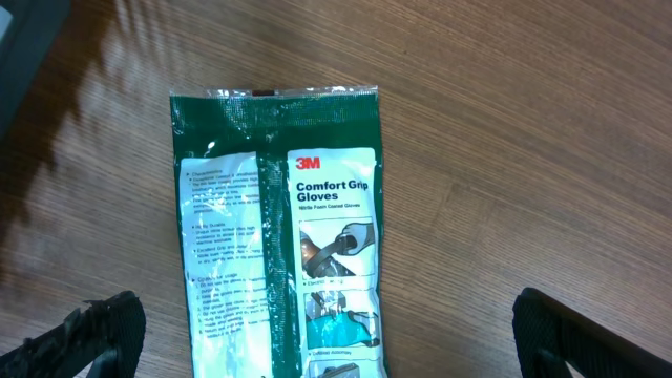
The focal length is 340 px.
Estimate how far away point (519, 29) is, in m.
0.28
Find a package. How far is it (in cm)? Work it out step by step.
Location: (278, 148)
Opposite edges: (180, 236), (382, 231)
Size in the image = √((382 - 180)² + (236 - 231)²) = 202 px
True size ≈ 13.5 cm
Distance from the camera = focal length × true size / size in the image = 340 × 13.5 / 202 = 22.7 cm
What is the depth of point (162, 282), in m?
0.23
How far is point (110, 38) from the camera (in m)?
0.23
